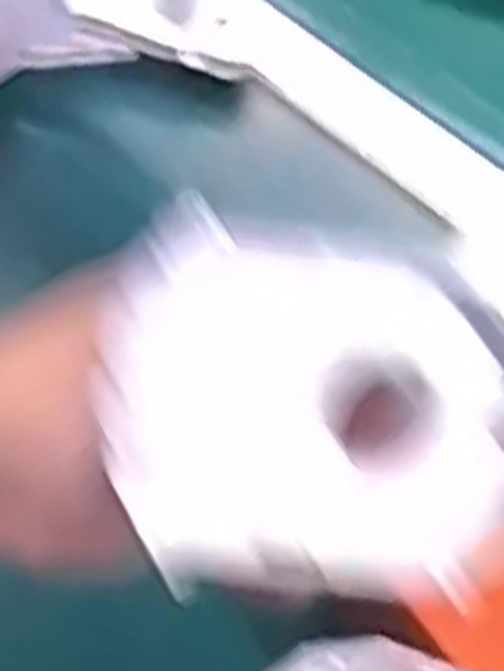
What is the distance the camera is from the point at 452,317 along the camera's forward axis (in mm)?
255

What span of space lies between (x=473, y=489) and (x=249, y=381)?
0.050 m

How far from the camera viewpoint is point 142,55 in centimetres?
56.0

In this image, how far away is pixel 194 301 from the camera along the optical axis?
248mm

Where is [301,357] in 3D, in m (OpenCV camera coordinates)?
(0.010, 0.004, 0.252)

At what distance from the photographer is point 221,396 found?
0.247 meters

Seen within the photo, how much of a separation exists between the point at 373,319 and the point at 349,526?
1.67 inches

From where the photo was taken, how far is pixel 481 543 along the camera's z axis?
249mm

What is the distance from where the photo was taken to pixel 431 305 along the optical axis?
10.07 inches

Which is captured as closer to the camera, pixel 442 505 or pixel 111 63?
pixel 442 505

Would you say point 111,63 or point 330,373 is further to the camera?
point 111,63

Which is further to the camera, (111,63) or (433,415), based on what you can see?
(111,63)

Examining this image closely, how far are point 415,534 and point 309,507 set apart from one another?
2.2 centimetres

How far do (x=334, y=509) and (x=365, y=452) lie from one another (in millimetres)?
13

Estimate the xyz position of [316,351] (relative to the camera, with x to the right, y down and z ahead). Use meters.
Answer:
(0.013, 0.003, 0.252)

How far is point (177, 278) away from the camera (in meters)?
0.248

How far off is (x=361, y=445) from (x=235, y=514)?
0.030 m

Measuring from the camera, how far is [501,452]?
251 mm

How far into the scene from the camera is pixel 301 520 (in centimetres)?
24.5

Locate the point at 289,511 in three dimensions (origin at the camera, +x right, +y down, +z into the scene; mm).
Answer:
(7, 35, 245)
